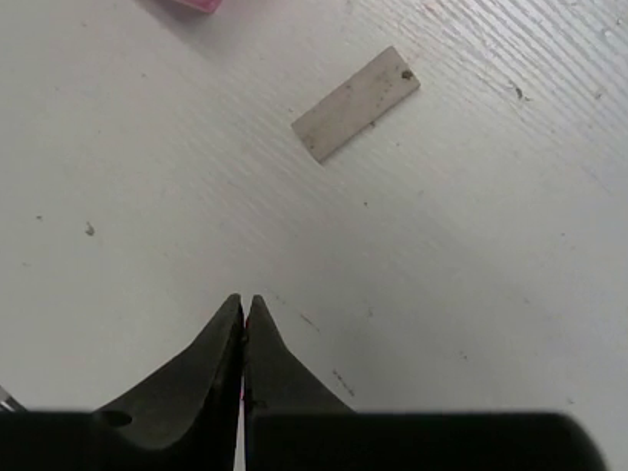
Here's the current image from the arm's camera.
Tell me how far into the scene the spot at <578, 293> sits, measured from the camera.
~26.8 cm
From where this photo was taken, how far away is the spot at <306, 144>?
~26.3 cm
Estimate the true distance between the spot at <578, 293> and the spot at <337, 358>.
~11.2 cm
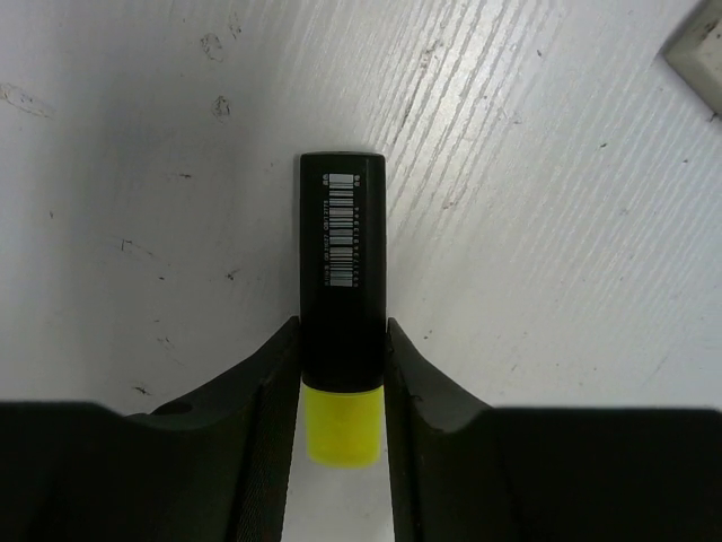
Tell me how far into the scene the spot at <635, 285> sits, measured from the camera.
~15.4 cm
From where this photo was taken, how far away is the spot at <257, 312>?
~14.6 cm
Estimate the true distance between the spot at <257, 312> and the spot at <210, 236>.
~2.9 cm
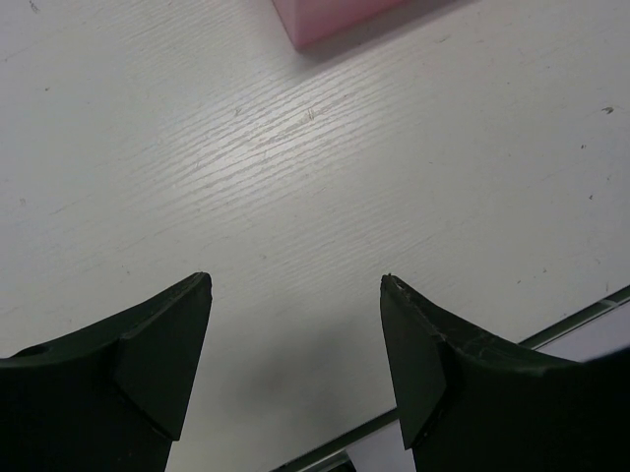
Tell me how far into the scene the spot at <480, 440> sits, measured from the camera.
~6.5 cm
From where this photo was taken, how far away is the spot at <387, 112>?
~25.5 cm
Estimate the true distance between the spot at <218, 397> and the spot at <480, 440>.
~22.3 cm
